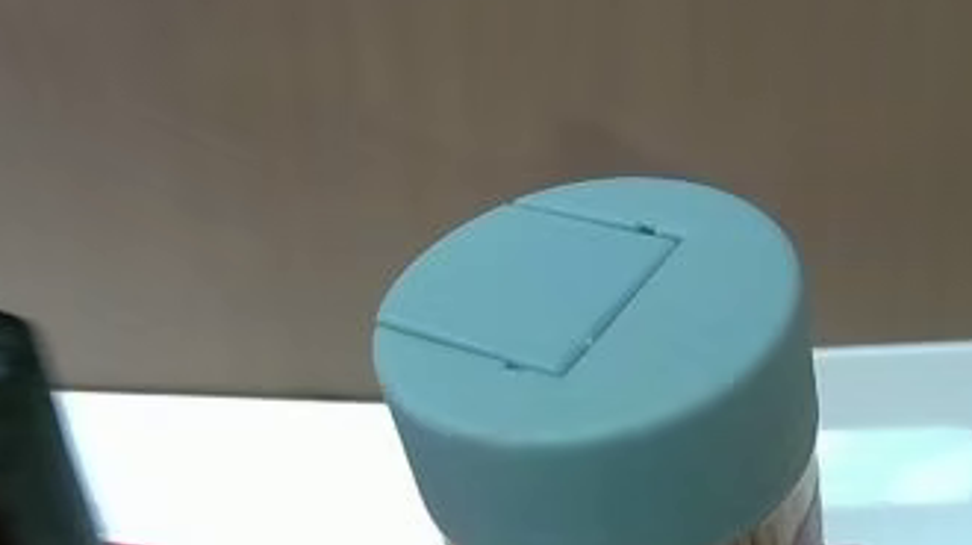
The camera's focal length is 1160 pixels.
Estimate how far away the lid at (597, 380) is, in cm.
11.5
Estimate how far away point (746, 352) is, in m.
0.110
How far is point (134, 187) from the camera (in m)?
0.476
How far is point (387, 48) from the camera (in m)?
0.434
